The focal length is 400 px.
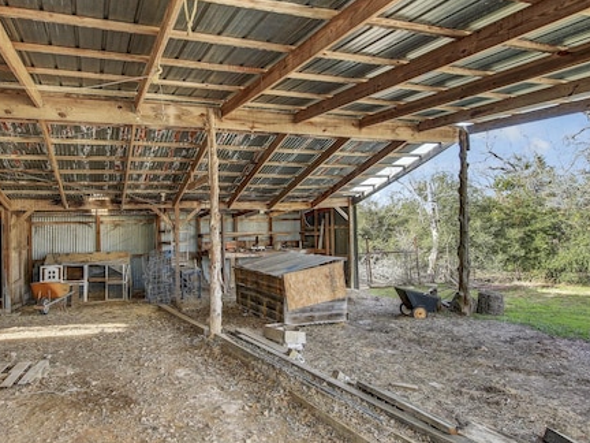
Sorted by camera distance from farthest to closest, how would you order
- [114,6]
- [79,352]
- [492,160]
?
[492,160] → [79,352] → [114,6]

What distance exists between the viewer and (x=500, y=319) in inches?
348

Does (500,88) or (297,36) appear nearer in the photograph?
(297,36)

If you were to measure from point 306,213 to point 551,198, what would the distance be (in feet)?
27.2

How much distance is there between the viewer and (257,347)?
595cm

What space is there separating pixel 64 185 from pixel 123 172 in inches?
69.8

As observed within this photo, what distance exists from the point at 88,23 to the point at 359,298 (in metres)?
9.71

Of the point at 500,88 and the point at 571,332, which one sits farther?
the point at 571,332

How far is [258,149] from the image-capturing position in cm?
932

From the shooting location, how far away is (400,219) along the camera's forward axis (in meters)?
19.5

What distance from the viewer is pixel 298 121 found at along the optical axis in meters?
7.48

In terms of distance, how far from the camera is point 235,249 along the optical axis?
13.8 meters

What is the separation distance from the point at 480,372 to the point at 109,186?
9.34 metres

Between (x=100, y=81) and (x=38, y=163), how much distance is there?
406 cm

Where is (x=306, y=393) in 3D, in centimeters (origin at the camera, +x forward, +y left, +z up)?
(425, -11, -185)

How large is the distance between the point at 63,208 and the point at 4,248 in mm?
1832

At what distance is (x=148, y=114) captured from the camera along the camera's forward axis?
6463 mm

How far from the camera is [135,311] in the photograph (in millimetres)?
9608

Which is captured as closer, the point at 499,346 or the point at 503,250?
the point at 499,346

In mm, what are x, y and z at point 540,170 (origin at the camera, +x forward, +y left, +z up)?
(15886, -8699, 1784)

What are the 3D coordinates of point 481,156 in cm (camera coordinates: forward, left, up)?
(1859, -784, 272)

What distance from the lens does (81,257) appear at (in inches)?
460

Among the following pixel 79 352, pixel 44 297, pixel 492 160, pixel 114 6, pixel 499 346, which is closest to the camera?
pixel 114 6
